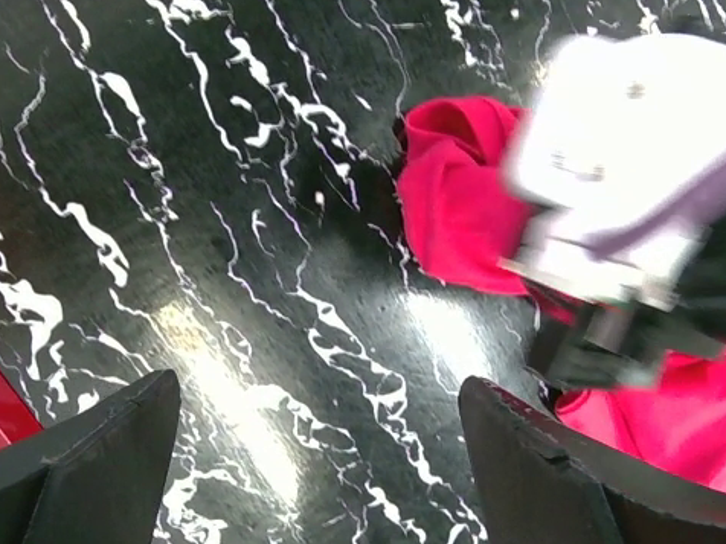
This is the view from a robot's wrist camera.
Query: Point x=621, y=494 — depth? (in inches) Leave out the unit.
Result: 3.0
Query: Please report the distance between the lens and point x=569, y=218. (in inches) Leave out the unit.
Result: 5.7
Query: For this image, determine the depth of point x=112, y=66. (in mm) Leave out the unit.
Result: 319
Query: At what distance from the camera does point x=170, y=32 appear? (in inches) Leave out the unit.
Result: 12.7
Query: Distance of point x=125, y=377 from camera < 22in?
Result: Yes.
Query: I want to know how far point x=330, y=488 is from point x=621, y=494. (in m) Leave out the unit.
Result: 0.314
